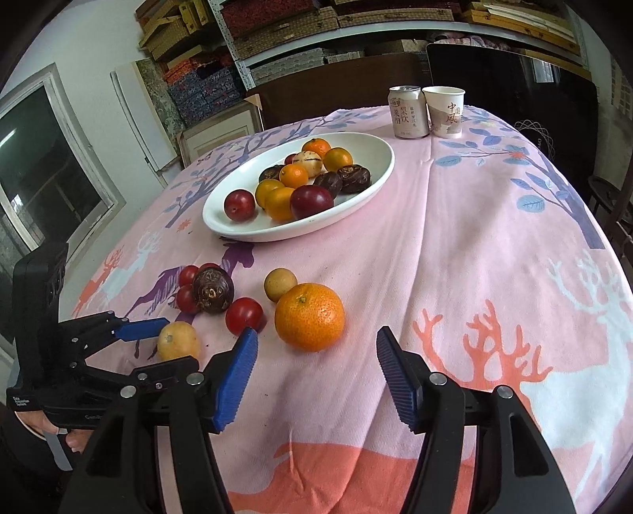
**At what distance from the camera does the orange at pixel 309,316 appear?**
14 cm.

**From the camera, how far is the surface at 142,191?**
114 cm.

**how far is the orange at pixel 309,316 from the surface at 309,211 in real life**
11 cm.

